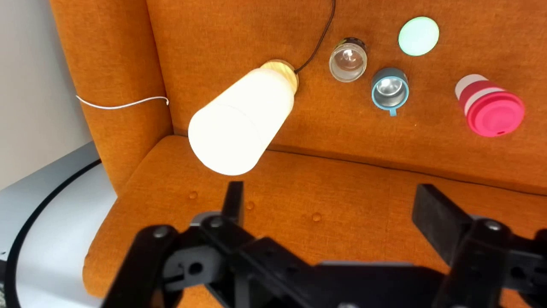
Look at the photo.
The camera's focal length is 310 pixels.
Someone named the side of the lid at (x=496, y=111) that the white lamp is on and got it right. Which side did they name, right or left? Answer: left
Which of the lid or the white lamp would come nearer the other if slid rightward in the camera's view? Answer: the white lamp
